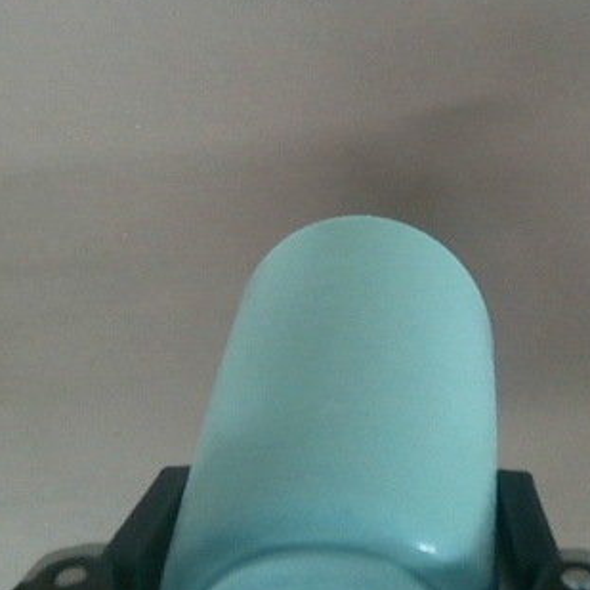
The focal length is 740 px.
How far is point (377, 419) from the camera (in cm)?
14.1
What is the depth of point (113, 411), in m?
0.40
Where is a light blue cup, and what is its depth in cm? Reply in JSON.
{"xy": [329, 566], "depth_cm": 12.2}
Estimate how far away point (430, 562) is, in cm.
12.4
